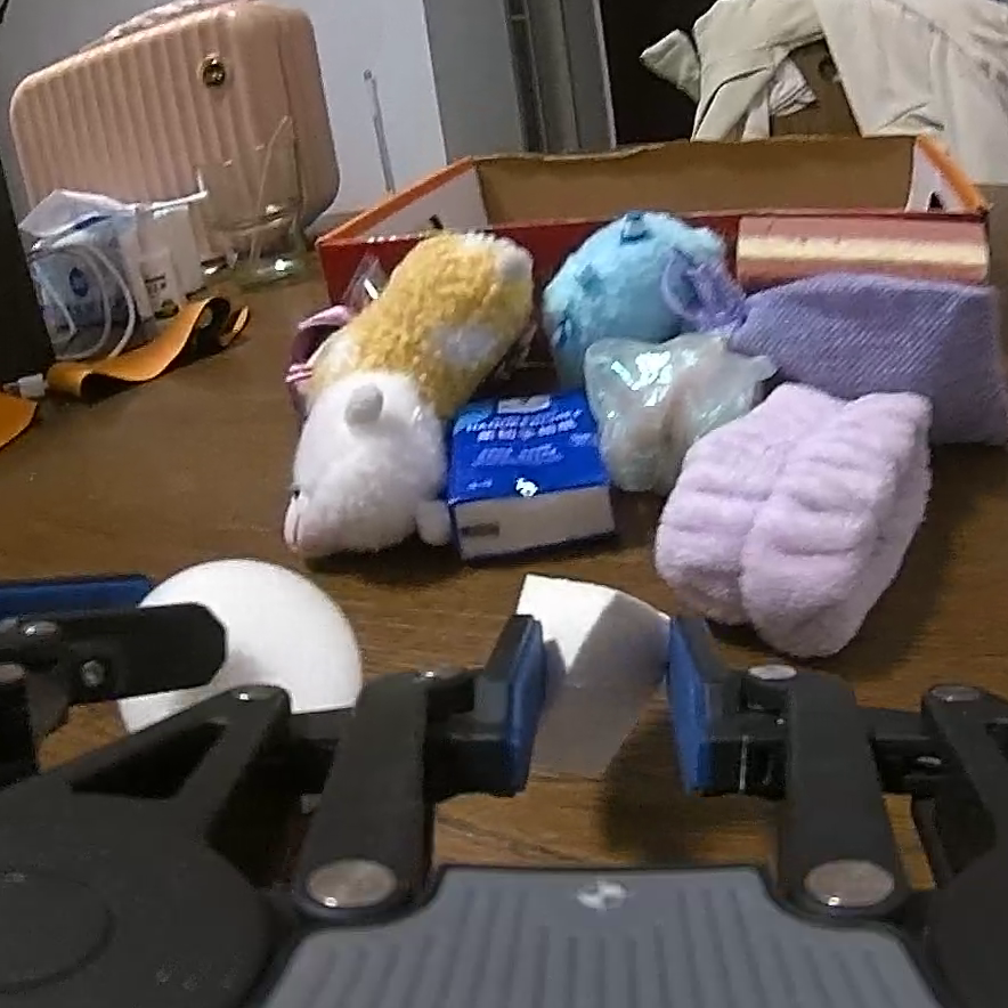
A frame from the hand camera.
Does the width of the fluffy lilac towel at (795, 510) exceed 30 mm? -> Yes
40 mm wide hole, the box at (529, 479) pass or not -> No
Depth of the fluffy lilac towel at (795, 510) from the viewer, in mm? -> 212
